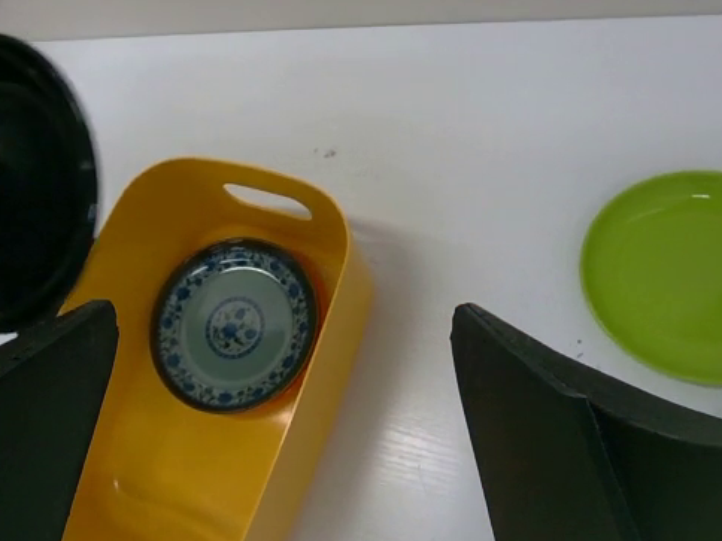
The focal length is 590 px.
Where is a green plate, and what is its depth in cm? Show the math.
Pixel: (673, 267)
Endpoints: (674, 173), (674, 374)
Span in pixels = 374 − 173 = 201 px
Physical span ≈ 14.5 cm
Depth = focal length × physical span ÷ span in pixels = 590 × 14.5 ÷ 201 = 42.6 cm
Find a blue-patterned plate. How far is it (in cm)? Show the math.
Pixel: (236, 310)
Endpoints: (234, 240), (234, 410)
Span in pixels = 410 − 240 = 170 px
Physical span ≈ 14.6 cm
Depth = focal length × physical span ÷ span in pixels = 590 × 14.6 ÷ 170 = 50.7 cm
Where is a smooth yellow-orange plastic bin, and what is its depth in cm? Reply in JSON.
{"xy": [190, 497], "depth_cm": 47.7}
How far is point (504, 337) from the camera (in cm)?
11.4
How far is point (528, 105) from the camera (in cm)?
49.9
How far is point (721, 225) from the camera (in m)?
0.409
